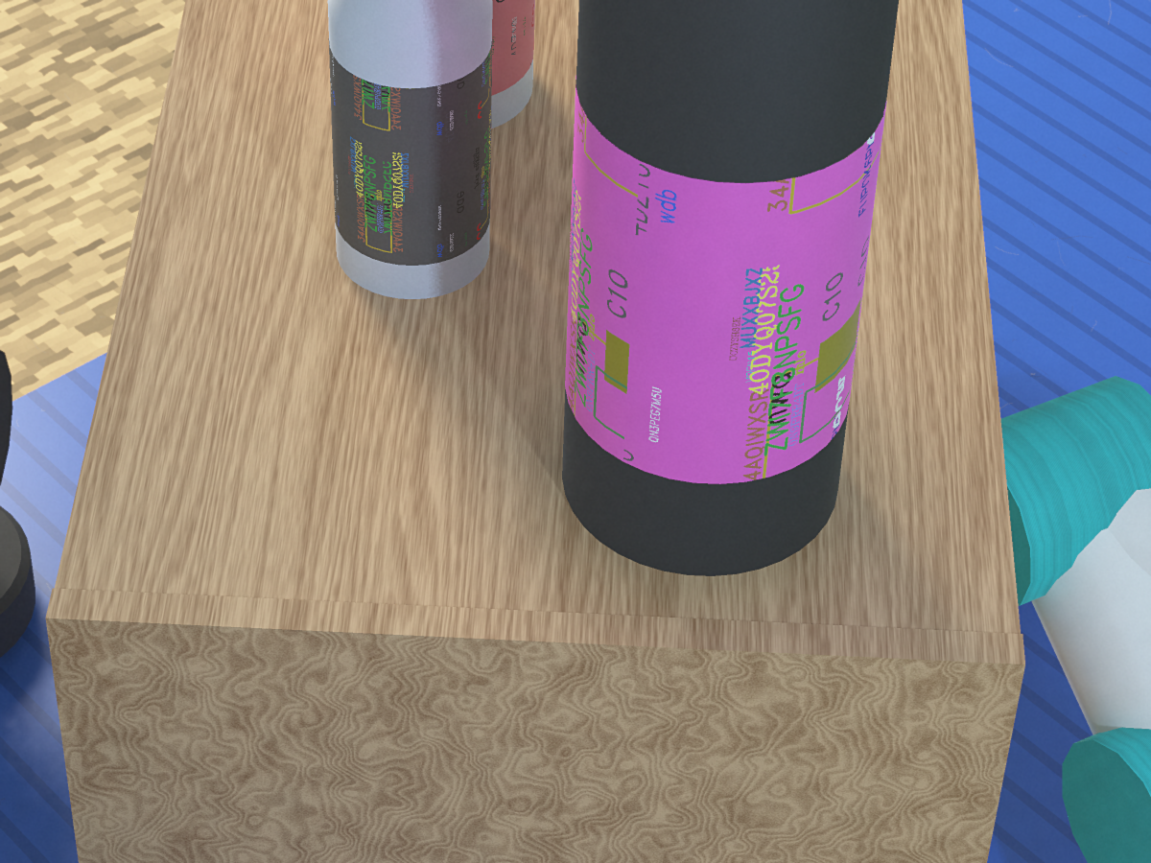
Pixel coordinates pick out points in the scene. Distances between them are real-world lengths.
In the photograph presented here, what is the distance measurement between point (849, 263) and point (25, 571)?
27.32 inches

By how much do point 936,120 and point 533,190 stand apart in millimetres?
153

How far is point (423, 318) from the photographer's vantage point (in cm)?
101.6

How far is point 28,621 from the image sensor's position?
1.474 metres

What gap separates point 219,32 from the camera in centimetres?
112.9

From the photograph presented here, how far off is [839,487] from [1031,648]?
550 mm

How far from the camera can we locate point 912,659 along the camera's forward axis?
0.911 m

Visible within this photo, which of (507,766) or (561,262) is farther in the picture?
(561,262)

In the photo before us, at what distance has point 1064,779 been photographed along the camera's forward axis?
4.026 ft

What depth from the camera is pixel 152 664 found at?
92.5 centimetres

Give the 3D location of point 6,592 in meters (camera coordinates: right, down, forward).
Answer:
(-0.272, 0.077, 1.448)

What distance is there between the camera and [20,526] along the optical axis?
1.485 meters

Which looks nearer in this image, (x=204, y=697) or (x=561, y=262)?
(x=204, y=697)

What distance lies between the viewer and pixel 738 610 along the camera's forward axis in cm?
92.4

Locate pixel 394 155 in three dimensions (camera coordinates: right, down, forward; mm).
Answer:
(-58, -89, 981)

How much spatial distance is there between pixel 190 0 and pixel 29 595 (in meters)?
0.423

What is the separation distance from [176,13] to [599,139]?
93.30 inches

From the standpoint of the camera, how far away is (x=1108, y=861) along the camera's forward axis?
1.216 m

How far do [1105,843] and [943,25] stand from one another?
333 millimetres

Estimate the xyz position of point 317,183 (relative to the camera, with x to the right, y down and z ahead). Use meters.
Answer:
(-0.091, -0.087, 1.067)
